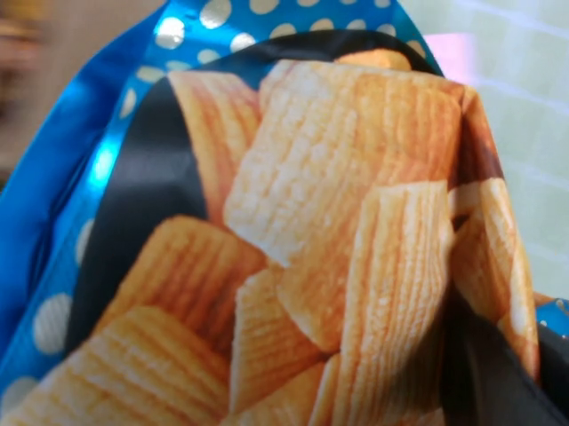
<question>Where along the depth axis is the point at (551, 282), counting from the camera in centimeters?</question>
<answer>approx. 40.8 cm</answer>
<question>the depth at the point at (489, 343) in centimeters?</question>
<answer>approx. 9.4 cm</answer>
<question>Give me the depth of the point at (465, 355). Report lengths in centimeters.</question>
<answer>approx. 9.9 cm</answer>
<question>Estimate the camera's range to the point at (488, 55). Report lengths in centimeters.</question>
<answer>approx. 43.4 cm</answer>
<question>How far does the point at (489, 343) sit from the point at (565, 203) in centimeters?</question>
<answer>approx. 36.4 cm</answer>
